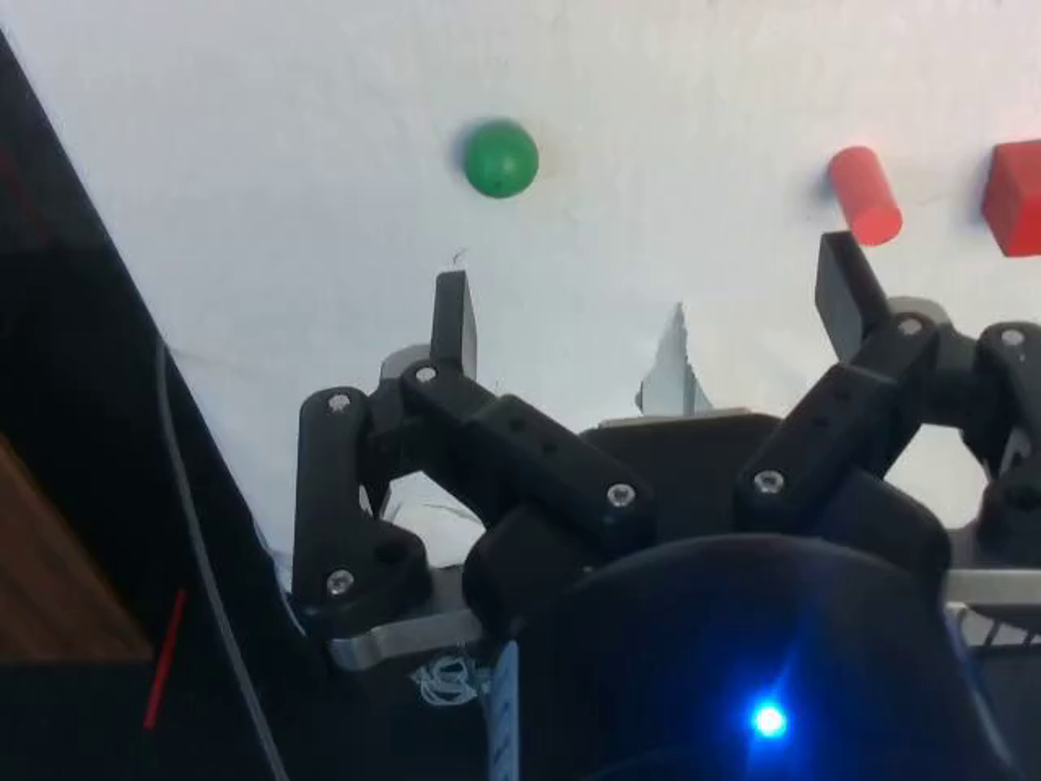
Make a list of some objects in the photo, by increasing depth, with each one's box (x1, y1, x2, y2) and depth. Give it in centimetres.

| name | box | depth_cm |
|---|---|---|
| red cylinder | [830, 146, 903, 246] | 55.8 |
| green ball | [465, 120, 538, 199] | 55.9 |

